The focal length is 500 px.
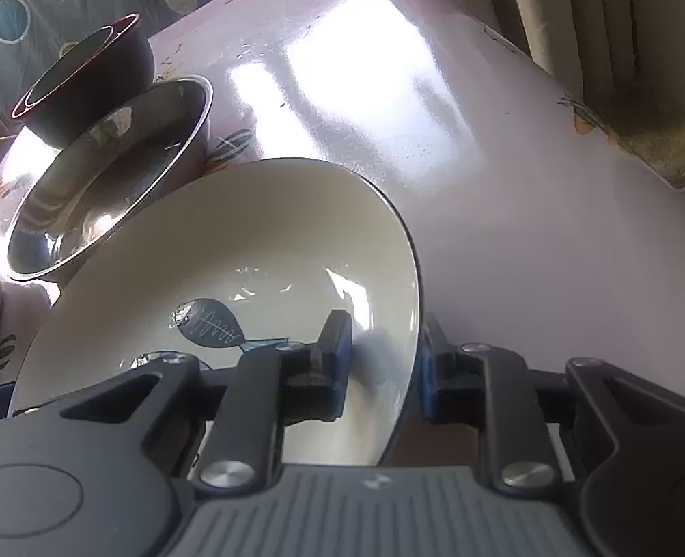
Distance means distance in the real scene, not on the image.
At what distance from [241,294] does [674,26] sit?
35.54 inches

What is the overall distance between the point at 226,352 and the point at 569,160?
0.547 ft

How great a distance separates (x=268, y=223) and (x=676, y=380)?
0.159 meters

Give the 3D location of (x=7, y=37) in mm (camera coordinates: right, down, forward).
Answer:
(-1503, -977, 1693)

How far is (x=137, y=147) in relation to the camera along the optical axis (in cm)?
39.5

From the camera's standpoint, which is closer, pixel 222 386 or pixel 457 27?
pixel 222 386

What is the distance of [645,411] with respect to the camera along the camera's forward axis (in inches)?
2.83

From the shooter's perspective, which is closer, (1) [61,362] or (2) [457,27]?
(1) [61,362]

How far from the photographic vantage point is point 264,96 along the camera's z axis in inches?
14.25

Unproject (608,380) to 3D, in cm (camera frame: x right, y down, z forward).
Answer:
(4.7, 1.9, 8.1)

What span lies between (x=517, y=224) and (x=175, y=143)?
280mm

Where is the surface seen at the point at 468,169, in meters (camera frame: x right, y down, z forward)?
(0.059, -0.051, 0.229)

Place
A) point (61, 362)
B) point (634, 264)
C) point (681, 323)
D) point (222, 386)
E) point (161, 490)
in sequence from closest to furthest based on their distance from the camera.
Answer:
point (161, 490)
point (222, 386)
point (681, 323)
point (634, 264)
point (61, 362)

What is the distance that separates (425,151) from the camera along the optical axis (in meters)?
0.249

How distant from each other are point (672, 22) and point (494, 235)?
82.6cm

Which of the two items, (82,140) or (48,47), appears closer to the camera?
(82,140)

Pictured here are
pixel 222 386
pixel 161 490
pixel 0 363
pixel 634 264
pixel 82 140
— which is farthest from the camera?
pixel 82 140

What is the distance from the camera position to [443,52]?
0.301 meters

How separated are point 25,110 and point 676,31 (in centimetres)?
97.9

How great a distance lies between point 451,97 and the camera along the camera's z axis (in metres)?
0.268

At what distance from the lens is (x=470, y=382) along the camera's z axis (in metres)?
0.096

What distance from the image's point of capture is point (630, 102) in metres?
0.868

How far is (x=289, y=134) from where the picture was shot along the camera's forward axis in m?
0.312
